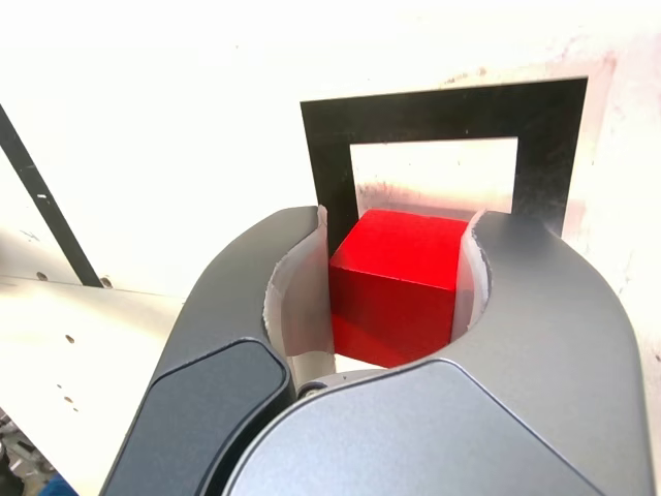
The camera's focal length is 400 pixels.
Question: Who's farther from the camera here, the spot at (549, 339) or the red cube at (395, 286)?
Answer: Farther: the red cube at (395, 286)

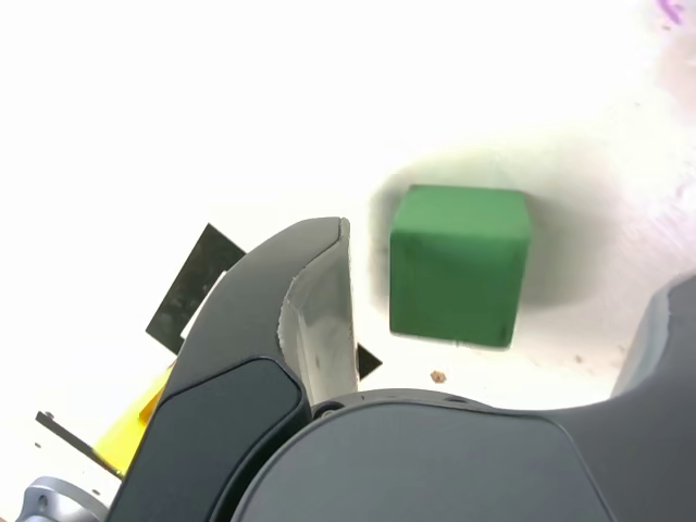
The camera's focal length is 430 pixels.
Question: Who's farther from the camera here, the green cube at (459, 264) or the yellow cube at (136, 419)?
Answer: Farther: the yellow cube

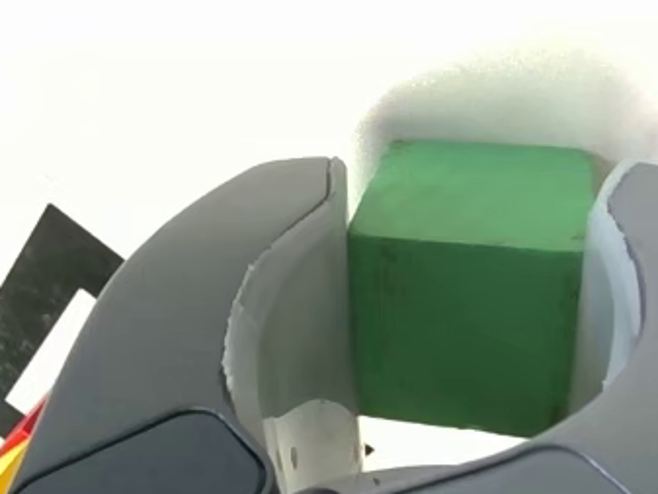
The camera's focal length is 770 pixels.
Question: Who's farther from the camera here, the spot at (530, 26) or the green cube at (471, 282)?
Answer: Farther: the spot at (530, 26)

